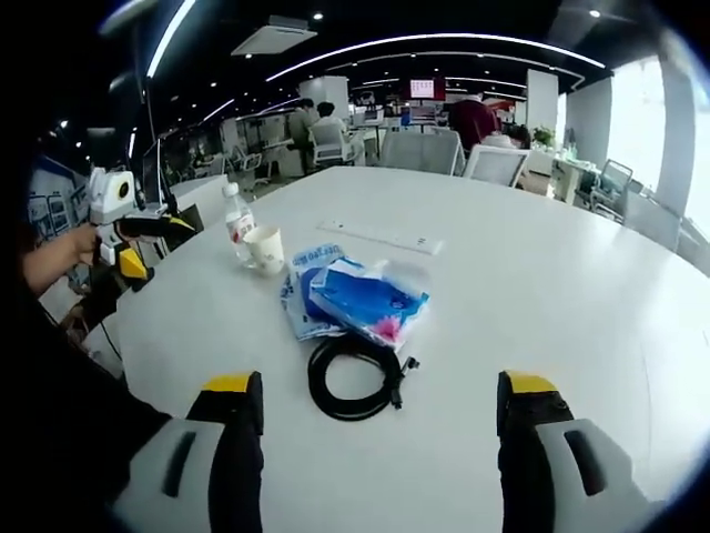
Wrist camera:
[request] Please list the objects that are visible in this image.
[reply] Visible are a white table, blue and white plastic packets, a coiled black cable, a cup, a bottle, a flat white strip, chairs, people, and gripper parts in black, white and yellow.
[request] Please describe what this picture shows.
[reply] The picture shows a wide-angle view of an office in which several small items rest on a white table before a pair of gripper jaws, with chairs and people in the background.
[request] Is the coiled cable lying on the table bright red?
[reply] No, the coiled cable is black.
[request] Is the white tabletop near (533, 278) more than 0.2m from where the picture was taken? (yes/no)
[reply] Yes
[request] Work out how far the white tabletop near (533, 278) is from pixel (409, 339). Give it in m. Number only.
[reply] 0.277
